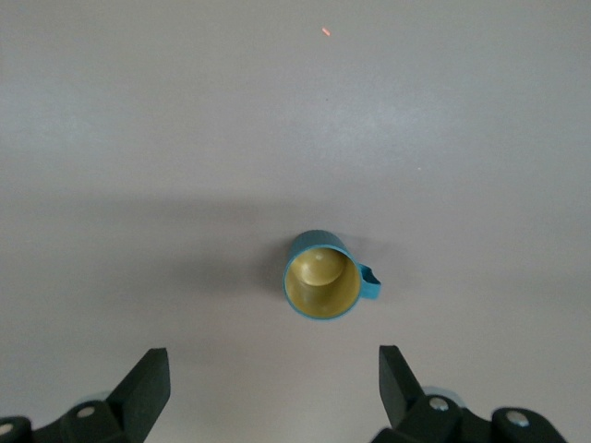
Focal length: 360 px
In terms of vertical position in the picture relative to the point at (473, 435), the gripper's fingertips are further up.
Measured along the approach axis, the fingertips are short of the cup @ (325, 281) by 28.9 centimeters.
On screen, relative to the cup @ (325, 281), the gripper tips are lower.
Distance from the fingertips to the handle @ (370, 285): 23.7 centimeters.
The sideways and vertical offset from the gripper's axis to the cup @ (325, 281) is 4.9 centimeters to the right and 4.8 centimeters down.
